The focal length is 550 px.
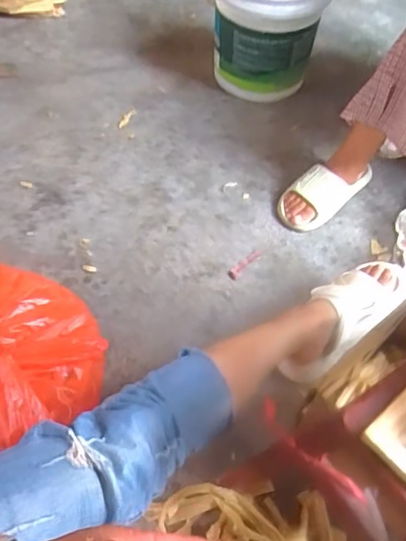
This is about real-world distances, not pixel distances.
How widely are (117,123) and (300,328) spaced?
0.732 metres

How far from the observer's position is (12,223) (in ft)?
3.652

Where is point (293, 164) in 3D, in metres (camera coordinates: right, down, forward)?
(0.208, -0.243, 1.259)

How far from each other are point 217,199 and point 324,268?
0.907ft

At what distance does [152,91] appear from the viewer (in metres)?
1.411

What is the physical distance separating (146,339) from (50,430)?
0.416 metres

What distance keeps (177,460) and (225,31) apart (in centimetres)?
103.4

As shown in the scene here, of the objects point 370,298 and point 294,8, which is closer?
point 370,298

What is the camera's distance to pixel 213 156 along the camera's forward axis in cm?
127.8

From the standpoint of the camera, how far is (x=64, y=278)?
104.2 centimetres

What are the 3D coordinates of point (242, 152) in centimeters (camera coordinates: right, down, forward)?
(9.1, -27.3, 127.7)

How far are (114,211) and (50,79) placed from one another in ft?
1.626

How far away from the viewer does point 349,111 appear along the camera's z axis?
1.074m

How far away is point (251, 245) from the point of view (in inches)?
43.56

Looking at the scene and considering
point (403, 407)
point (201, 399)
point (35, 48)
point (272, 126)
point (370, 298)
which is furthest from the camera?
point (35, 48)

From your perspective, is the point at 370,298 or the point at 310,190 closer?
the point at 370,298

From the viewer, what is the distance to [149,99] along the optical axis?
54.80 inches

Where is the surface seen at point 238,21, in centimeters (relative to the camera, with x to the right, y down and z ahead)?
(7.9, -55.5, 123.3)

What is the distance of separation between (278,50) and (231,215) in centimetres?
42.5

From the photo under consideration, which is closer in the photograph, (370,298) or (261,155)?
(370,298)

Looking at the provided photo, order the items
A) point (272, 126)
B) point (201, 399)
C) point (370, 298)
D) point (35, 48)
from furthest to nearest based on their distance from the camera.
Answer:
point (35, 48), point (272, 126), point (370, 298), point (201, 399)

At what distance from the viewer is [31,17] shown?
1.553 metres

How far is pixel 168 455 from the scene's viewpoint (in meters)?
0.588
